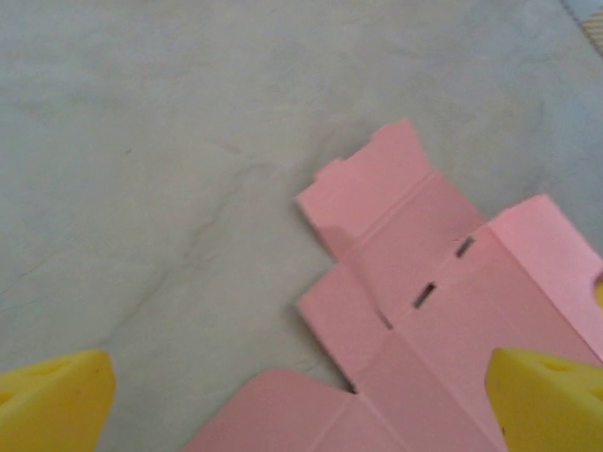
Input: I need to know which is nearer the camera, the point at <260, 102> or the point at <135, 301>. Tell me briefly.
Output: Going with the point at <135, 301>.
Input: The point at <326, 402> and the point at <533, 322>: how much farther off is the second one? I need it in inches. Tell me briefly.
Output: by 2.9 inches
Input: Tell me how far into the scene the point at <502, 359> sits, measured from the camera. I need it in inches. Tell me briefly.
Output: It's about 3.5 inches away.
